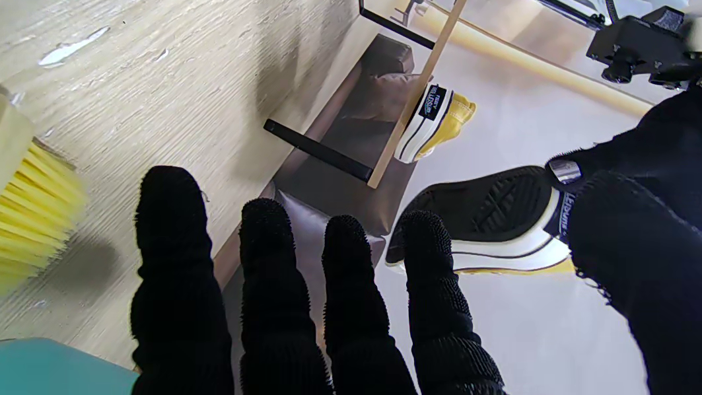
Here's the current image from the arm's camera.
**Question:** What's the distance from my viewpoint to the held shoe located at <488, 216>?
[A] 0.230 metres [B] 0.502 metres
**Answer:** [A]

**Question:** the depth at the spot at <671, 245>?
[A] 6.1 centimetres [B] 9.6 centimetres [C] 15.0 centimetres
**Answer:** [A]

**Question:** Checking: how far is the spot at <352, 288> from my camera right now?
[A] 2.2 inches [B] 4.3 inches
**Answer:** [B]

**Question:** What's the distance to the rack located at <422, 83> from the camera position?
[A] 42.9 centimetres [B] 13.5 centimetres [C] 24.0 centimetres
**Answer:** [A]

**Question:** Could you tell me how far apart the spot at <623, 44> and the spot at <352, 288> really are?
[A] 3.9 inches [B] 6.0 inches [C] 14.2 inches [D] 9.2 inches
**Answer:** [D]

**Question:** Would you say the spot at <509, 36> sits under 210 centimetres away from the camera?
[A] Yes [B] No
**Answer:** [A]

